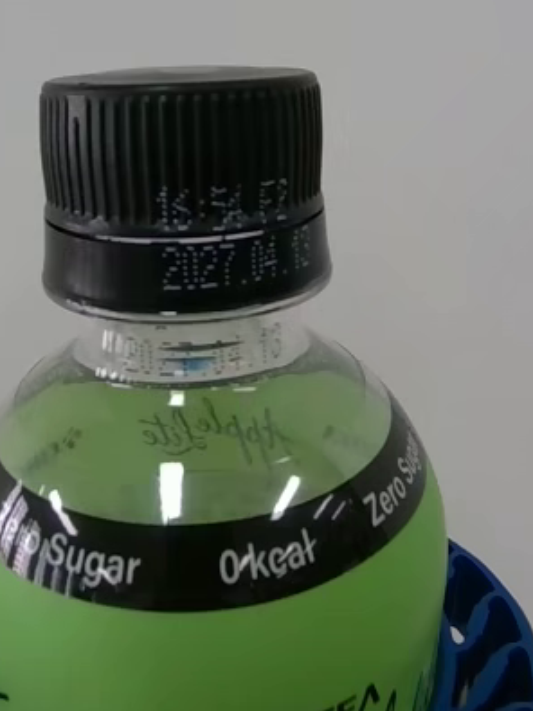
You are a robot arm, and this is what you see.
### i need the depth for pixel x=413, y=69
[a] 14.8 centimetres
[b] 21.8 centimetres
[b]

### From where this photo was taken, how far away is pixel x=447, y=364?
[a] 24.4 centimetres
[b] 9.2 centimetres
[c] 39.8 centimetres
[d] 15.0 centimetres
[a]

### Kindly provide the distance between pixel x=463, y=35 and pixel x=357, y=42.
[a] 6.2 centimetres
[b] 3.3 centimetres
[b]

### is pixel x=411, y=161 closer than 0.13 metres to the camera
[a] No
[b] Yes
[a]

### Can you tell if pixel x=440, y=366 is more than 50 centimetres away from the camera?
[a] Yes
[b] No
[b]

